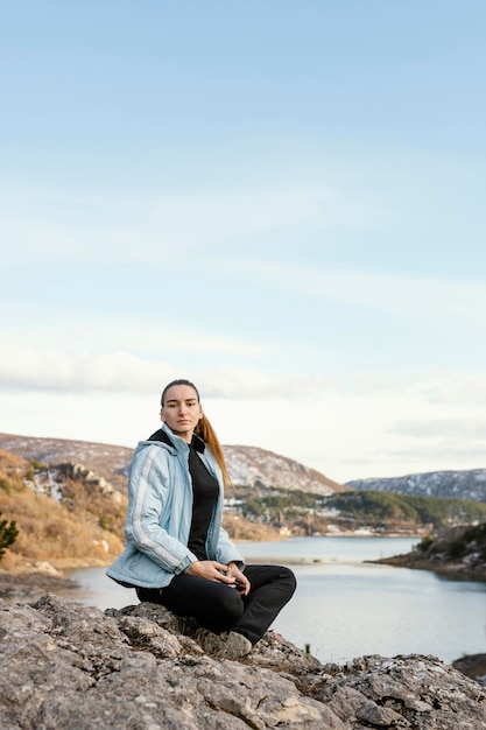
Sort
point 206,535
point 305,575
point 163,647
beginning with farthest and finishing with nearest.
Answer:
point 305,575
point 206,535
point 163,647

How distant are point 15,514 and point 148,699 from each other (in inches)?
3126

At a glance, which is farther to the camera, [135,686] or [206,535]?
[206,535]

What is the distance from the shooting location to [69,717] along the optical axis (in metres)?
3.56

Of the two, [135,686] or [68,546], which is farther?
[68,546]

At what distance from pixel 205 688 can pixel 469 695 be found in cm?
186

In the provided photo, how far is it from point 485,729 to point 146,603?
2.37 metres

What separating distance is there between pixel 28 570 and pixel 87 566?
1736 cm

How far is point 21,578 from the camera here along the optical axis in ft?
175

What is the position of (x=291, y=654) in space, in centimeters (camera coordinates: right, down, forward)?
(36, 211, 580)

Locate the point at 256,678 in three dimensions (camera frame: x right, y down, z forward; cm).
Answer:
(8, 177, 451)

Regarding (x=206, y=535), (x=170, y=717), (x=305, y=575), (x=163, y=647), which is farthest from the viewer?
(x=305, y=575)

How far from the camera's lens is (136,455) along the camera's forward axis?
218 inches

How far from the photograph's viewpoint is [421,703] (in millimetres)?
4746

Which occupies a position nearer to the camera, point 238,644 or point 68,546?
point 238,644

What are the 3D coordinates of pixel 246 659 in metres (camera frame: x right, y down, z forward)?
(0.02, 2.03, 5.50)

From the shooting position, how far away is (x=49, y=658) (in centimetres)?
405

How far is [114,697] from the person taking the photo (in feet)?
12.2

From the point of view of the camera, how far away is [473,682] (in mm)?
5316

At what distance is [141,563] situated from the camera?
5.48 meters

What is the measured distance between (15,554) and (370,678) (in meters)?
66.5

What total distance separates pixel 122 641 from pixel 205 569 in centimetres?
85

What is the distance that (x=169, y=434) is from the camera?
224 inches
